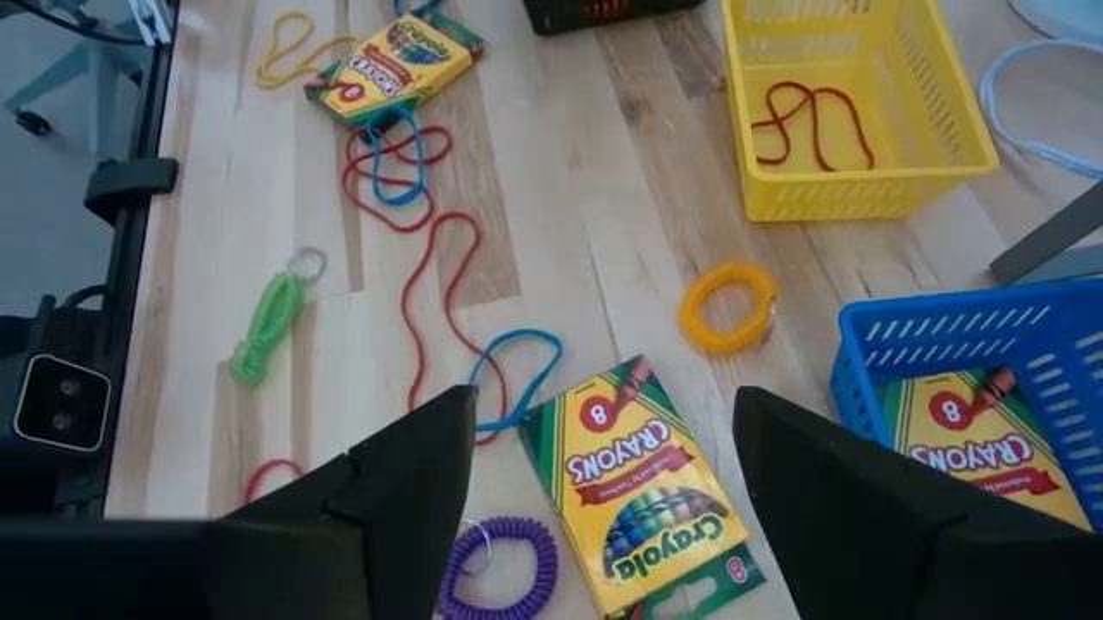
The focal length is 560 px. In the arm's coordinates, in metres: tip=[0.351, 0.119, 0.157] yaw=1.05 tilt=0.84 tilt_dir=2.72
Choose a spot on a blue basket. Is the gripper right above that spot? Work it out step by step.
Blue basket: pixel (1024, 328)
Where the gripper would land: (612, 517)
Gap right in the picture ≈ 0.184 m
Gap up in the picture ≈ 0.075 m
Picture right, in the arm's axes = (cos(yaw), sin(yaw)) = (cos(1.05), sin(1.05)) = (0.498, 0.867)
Picture up, in the arm's axes = (-sin(yaw), cos(yaw)) = (-0.867, 0.498)
Move = gap right * picture right + gap up * picture up = 0.184 * (0.498, 0.867) + 0.075 * (-0.867, 0.498) = (0.027, 0.197) m
Goal = tip + move = (0.351, 0.119) + (0.027, 0.197) = (0.378, 0.316) m
Length of the move = sqrt(0.027^2 + 0.197^2) = 0.199 m
Lined up (within 0.02 m)? 0.199 >= 0.02, so no
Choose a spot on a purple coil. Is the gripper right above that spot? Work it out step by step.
Purple coil: pixel (510, 527)
Where the gripper would land: (612, 517)
Gap right in the picture ≈ -0.048 m
Gap up in the picture ≈ -0.003 m
Picture right, in the arm's axes = (cos(yaw), sin(yaw)) = (cos(1.05), sin(1.05)) = (0.498, 0.867)
Picture up, in the arm's axes = (-sin(yaw), cos(yaw)) = (-0.867, 0.498)
Move = gap right * picture right + gap up * picture up = -0.048 * (0.498, 0.867) + (-0.003) * (-0.867, 0.498) = (-0.021, -0.043) m
Goal = tip + move = (0.351, 0.119) + (-0.021, -0.043) = (0.330, 0.076) m
Length of the move = sqrt((-0.021)^2 + (-0.043)^2) = 0.048 m
Lined up (within 0.02 m)? 0.048 >= 0.02, so no
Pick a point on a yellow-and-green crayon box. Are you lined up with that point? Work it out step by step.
Yellow-and-green crayon box: pixel (419, 54)
Where the gripper would land: (612, 517)
Gap right in the picture ≈ -0.123 m
Gap up in the picture ≈ 0.310 m
Picture right, in the arm's axes = (cos(yaw), sin(yaw)) = (cos(1.05), sin(1.05)) = (0.498, 0.867)
Picture up, in the arm's axes = (-sin(yaw), cos(yaw)) = (-0.867, 0.498)
Move = gap right * picture right + gap up * picture up = -0.123 * (0.498, 0.867) + 0.310 * (-0.867, 0.498) = (-0.330, 0.048) m
Goal = tip + move = (0.351, 0.119) + (-0.330, 0.048) = (0.021, 0.167) m
Length of the move = sqrt((-0.330)^2 + 0.048^2) = 0.333 m
Lined up (within 0.02 m)? 0.333 >= 0.02, so no
